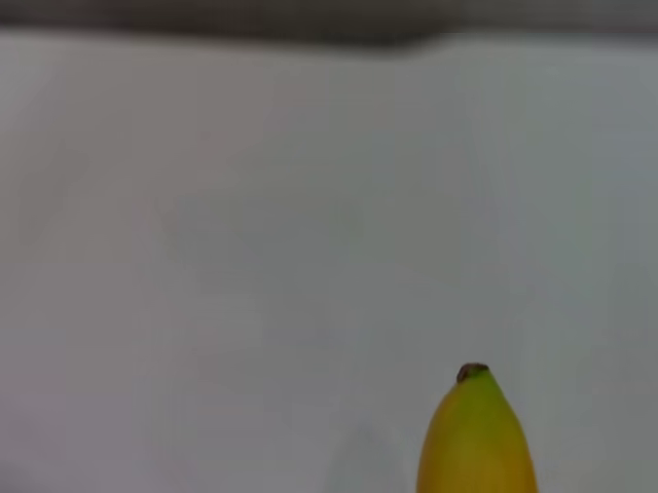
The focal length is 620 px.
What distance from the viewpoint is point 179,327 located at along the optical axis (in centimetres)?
31.8

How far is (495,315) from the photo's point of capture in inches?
12.36

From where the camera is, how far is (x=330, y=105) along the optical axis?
0.386 meters

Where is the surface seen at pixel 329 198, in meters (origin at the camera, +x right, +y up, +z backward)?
(-0.004, 0.027, -0.346)

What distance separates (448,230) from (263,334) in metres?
0.112

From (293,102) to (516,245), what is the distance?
162mm

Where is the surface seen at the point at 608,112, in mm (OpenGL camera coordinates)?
(163, 81, -377)

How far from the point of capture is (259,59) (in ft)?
1.337

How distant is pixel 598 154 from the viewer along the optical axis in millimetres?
359

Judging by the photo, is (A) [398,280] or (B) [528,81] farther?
(B) [528,81]

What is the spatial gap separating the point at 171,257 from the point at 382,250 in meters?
0.113

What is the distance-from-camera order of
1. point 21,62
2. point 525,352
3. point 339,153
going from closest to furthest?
point 525,352
point 339,153
point 21,62

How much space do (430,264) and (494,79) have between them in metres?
0.141

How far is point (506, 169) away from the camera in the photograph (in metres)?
0.353

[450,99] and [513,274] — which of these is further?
[450,99]

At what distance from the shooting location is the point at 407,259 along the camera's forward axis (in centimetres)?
32.7

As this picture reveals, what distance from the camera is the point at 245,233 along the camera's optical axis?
338 mm

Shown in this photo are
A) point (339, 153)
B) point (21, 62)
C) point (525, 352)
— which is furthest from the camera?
point (21, 62)

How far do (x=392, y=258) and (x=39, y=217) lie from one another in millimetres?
197

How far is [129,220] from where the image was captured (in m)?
0.342

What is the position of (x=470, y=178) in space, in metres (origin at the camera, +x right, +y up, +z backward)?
(0.075, 0.039, -0.350)

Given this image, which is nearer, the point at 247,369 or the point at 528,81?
the point at 247,369

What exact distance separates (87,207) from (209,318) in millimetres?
98
